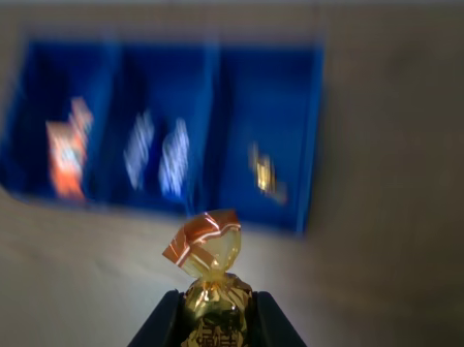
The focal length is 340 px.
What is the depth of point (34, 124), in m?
0.357
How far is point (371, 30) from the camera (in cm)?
38.5
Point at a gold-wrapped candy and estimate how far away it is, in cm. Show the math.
Pixel: (203, 249)
Edges: (184, 297), (250, 286)
Span in pixels = sqrt((250 - 184)**2 + (297 - 286)**2) = 67 px
Real span ~ 1.7 cm
Depth = focal length * real span / span in pixels = 340 * 1.7 / 67 = 8.6 cm
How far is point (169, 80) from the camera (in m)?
0.372
